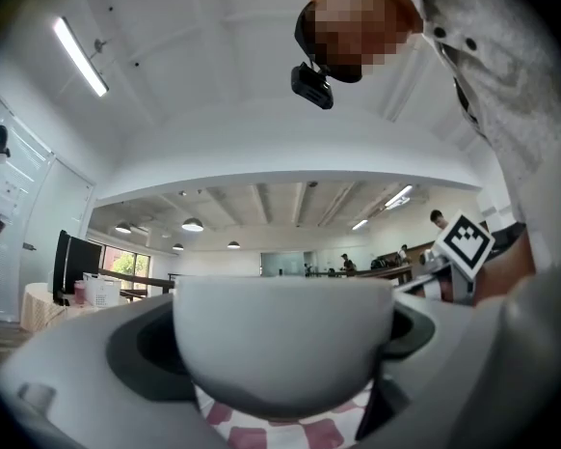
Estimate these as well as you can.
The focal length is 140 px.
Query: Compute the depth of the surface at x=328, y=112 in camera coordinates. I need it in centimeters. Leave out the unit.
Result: 181.7
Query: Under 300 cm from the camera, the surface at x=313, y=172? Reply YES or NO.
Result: YES
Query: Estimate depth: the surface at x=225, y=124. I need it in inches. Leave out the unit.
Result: 69.8
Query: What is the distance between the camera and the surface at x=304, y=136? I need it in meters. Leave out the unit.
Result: 1.644
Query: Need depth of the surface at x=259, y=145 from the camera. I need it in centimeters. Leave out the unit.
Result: 160.8
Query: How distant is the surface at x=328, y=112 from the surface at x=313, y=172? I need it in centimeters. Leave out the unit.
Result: 123.0
